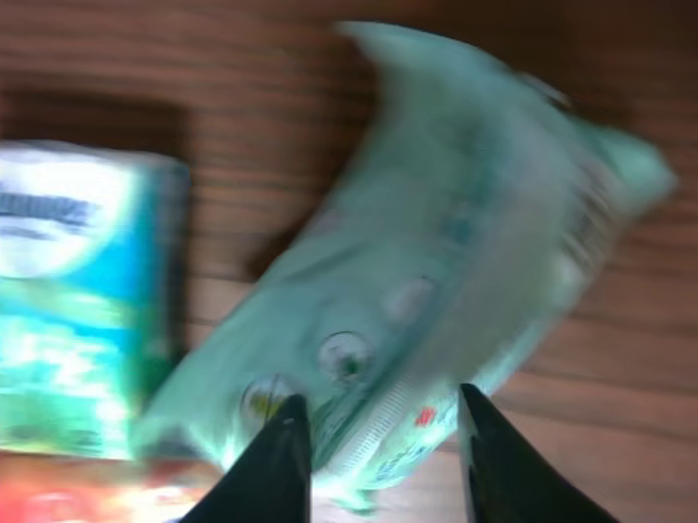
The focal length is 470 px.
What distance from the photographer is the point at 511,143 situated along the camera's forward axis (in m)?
0.112

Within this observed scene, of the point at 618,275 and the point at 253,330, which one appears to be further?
the point at 618,275

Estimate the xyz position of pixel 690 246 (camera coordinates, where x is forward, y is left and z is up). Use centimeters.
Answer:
(12.8, -9.7, 0.4)

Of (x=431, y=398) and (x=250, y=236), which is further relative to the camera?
(x=250, y=236)

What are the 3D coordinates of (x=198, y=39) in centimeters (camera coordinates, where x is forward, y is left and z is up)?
(12.6, 4.0, 5.9)

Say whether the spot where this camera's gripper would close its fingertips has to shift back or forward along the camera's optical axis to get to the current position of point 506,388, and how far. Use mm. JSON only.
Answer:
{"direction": "forward", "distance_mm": 44}

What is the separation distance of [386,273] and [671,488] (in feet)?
0.390

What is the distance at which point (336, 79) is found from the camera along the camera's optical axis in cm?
12.6

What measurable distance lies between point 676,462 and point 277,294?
0.438ft

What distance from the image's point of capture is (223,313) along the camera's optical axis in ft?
0.458

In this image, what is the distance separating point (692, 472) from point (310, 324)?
0.430ft

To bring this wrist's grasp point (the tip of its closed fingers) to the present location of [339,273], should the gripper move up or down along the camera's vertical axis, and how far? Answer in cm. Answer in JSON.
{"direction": "up", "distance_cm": 3.2}

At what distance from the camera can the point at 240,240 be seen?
135 mm

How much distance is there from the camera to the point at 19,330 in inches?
4.25

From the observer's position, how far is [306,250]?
11.9cm

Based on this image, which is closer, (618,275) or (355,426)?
(355,426)

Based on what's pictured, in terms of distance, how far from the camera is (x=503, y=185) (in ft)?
0.366

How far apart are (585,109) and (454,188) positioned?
43 millimetres

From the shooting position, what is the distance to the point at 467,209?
4.55 inches

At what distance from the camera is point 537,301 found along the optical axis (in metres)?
0.105

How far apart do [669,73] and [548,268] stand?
6.6 centimetres

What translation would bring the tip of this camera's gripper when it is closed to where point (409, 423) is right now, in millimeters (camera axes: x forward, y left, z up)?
(8, -9, -1)

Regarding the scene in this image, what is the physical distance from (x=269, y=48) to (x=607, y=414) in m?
0.143

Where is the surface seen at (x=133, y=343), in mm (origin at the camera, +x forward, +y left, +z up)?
(113, 51, -19)

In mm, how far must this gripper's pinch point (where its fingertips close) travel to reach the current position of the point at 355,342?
19
